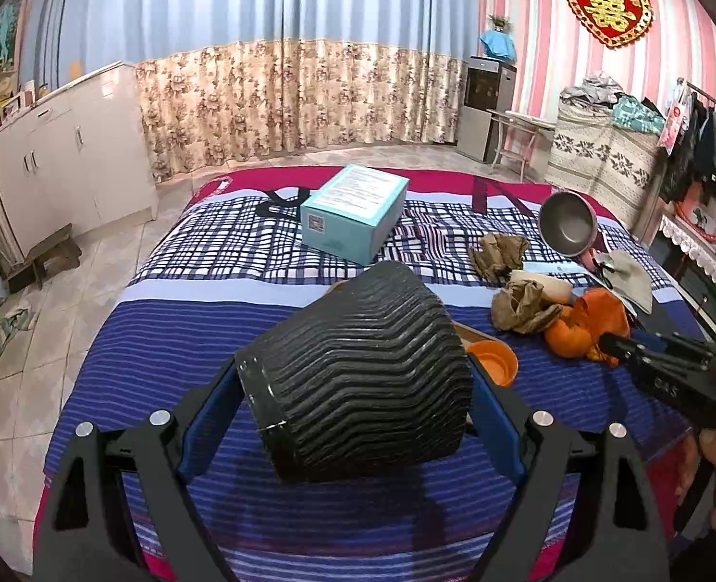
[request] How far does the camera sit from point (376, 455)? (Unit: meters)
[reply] About 0.082 meters.
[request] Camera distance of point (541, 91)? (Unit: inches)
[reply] Estimated at 69.9 inches.
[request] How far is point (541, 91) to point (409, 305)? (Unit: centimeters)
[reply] That's roughly 290.0 centimeters.
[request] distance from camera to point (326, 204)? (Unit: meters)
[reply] I'd say 0.248 meters.
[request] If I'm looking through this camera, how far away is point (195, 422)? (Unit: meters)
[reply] Around 0.067 meters.
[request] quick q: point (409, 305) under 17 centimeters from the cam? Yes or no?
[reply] Yes.
